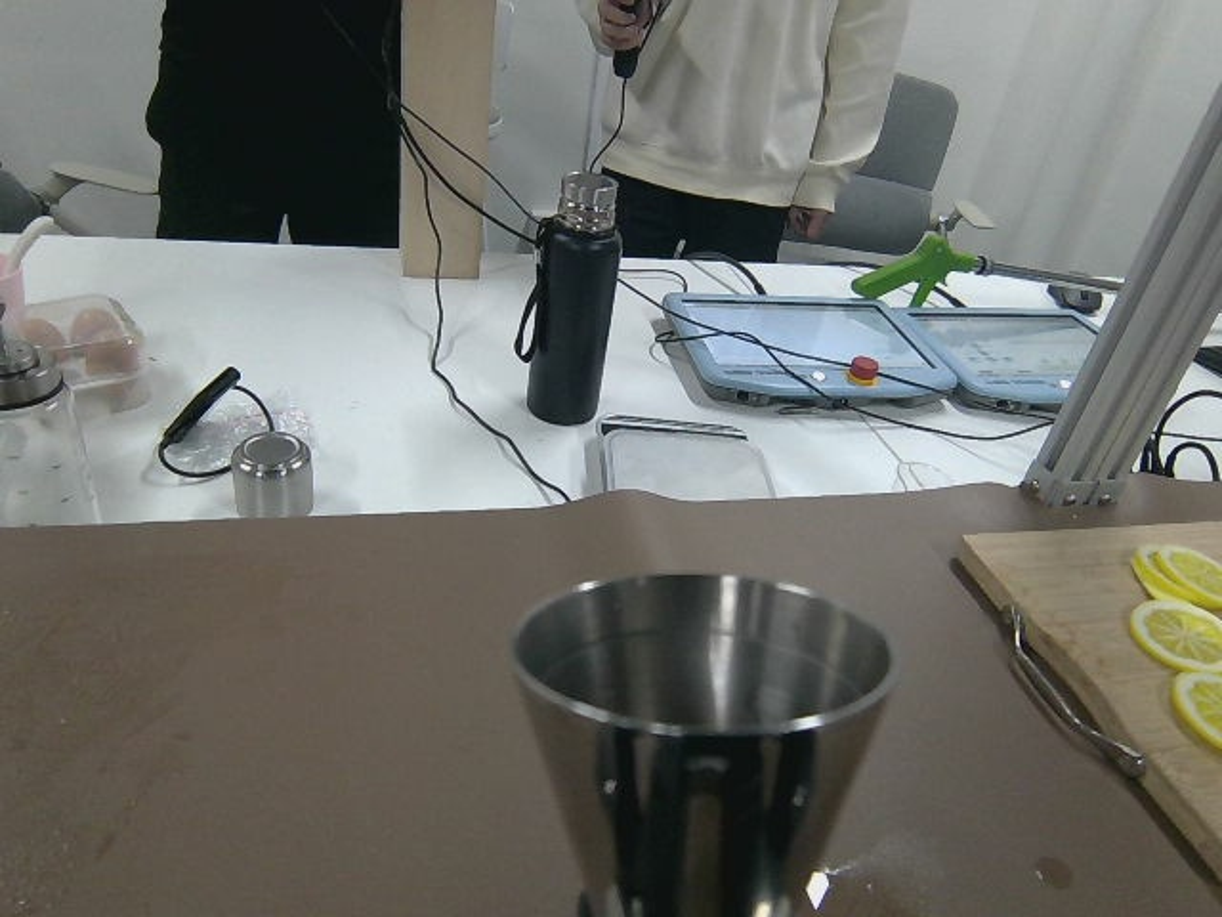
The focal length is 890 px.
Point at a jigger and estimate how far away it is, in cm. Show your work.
Position in the image: (711, 759)
Opposite edges: (539, 746), (865, 746)
Span in the image = 865 - 539 = 326 px
Actual span ≈ 8.5 cm
Distance = focal length · actual span / span in the image = 890 · 8.5 / 326 = 23.2 cm
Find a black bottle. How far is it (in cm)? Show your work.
Position in the image: (579, 247)
Opposite edges: (554, 423), (591, 174)
Span in the image = √((591 - 554)² + (423 - 174)²) = 252 px
Actual span ≈ 23.1 cm
Distance = focal length · actual span / span in the image = 890 · 23.1 / 252 = 81.6 cm
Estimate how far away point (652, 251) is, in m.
1.49
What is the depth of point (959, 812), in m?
0.42
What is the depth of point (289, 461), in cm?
65.7
